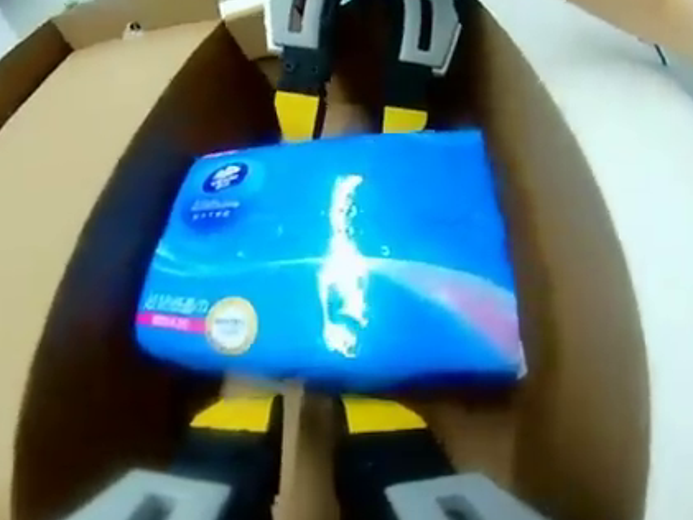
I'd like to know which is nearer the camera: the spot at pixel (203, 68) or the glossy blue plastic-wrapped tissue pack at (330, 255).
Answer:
The glossy blue plastic-wrapped tissue pack at (330, 255)
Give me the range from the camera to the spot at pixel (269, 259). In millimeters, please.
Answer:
108 mm
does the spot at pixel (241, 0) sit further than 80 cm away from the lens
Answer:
No
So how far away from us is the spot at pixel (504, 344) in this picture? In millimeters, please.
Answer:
90 mm
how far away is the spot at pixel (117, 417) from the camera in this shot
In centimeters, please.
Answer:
9.8 cm
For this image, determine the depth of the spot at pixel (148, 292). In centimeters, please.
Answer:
11.2 cm
